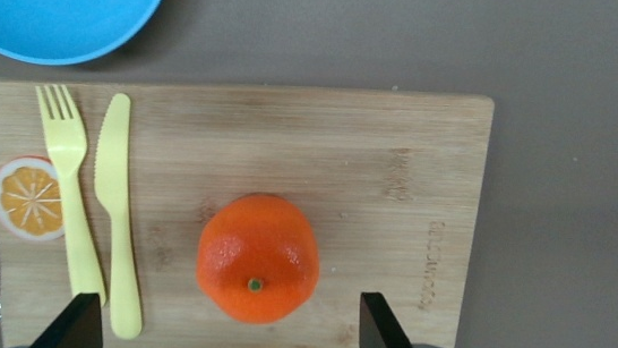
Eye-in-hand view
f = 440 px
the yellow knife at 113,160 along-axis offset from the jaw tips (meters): 0.119
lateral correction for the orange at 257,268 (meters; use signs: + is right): +0.009
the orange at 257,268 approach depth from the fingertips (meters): 0.073
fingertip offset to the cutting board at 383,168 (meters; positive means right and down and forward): +0.090, -0.031, +0.123
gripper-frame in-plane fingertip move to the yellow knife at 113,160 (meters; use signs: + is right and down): -0.083, -0.036
